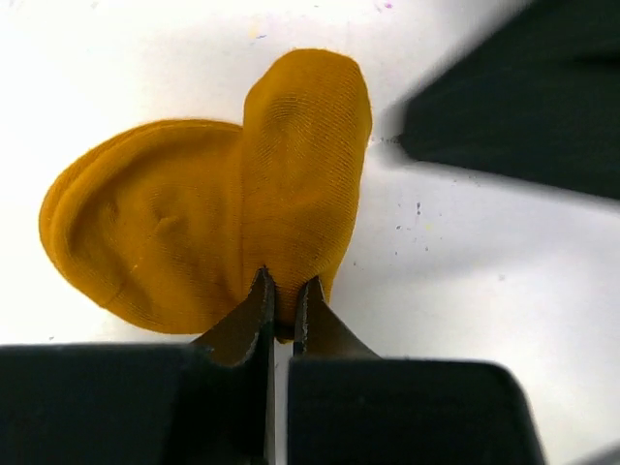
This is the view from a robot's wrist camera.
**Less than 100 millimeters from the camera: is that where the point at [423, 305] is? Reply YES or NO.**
NO.

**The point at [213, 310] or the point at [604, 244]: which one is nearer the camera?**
point at [213, 310]

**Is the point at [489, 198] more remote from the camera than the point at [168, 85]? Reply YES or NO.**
YES.

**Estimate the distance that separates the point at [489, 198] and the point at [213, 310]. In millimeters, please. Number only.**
169

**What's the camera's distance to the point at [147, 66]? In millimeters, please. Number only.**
147

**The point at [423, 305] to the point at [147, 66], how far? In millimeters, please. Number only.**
172

